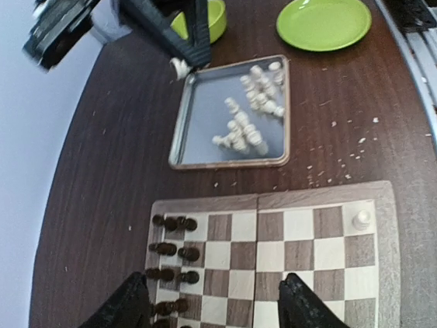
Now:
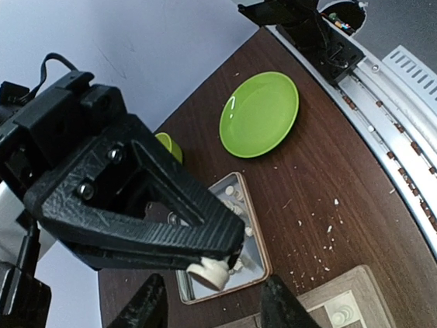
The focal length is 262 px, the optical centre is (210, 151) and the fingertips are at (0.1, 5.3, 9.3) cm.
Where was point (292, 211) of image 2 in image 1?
[328, 111]
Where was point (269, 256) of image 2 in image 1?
[291, 144]
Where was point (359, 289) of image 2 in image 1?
[382, 202]
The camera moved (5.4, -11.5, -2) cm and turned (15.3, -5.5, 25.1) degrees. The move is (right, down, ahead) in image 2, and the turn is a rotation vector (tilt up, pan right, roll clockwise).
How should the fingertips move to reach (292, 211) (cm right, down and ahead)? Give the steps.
In image 1: (328, 111)
Lens distortion: too large to triangulate
Estimated depth ≈ 32.1 cm
Right of the camera ≈ 10.5 cm
Down from the camera ≈ 7.8 cm
Offset = (right, down, depth) - fingertips = (10.5, 7.8, 32.1) - (0.1, 5.3, 9.3) = (10.4, 2.5, 22.8) cm
Between the fingers? no
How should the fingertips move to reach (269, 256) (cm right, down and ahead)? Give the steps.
In image 1: (291, 144)
Lens distortion: too large to triangulate
Estimated depth ≈ 31.8 cm
Right of the camera ≈ 7.7 cm
Down from the camera ≈ 13.8 cm
Offset = (right, down, depth) - fingertips = (7.7, 13.8, 31.8) - (0.1, 5.3, 9.3) = (7.6, 8.5, 22.5) cm
Between the fingers? no
